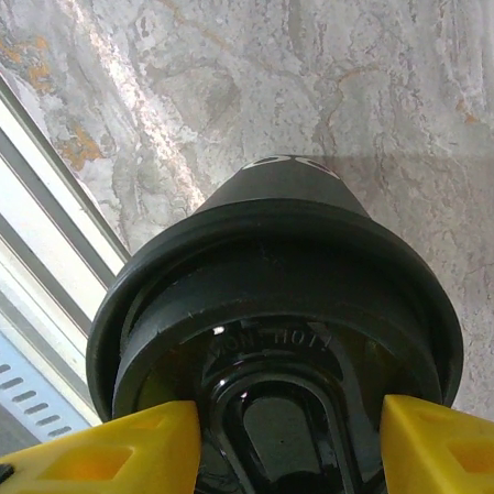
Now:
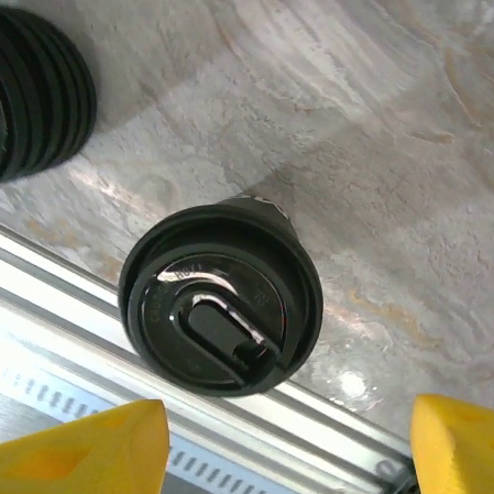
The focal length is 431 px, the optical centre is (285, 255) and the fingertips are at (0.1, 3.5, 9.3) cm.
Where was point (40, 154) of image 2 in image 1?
out of view
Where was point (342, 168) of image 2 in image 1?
[454, 209]
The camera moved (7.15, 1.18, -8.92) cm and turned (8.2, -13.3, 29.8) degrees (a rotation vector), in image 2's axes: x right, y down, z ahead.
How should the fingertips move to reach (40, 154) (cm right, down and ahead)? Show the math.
In image 1: out of view, so can't triangulate
Depth ≈ 22.0 cm
Right of the camera ≈ -12.7 cm
Down from the camera ≈ -5.2 cm
Offset = (right, down, depth) - fingertips = (-12.7, -5.2, 22.0) - (0.1, 3.5, 9.3) = (-12.8, -8.7, 12.7) cm
Is that point where the fingertips would close? no
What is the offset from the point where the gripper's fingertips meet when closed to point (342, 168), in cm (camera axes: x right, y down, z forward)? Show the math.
In image 1: (454, 209)
Lens distortion: small
With the camera's turn undone = (454, 209) rotated by (-8.2, 13.3, -29.8) degrees = (538, 154)
Parallax in x = 538 - 342 = 196 px
Pixels from centre = 538 - 285 = 253 px
Depth = (focal length · move right - pixels from centre · move ahead) / parallax = (431 · 7.15 - 253 · (-8.92)) / 196 = (3081.65 - (-2256.76)) / 196 = 5338.41 / 196 = 27.2 cm
Right of the camera = (x - centre x) · depth / focal length = (342 - 285) · 27.2 / 431 = 3.6 cm
Down from the camera = (y - centre y) · depth / focal length = (168 - 255) · 27.2 / 431 = -5.5 cm
Offset = (right, down, depth) - fingertips = (3.6, -5.5, 27.2) - (0.1, 3.5, 9.3) = (3.5, -9.0, 17.9) cm
Is that point where the fingertips would close? no
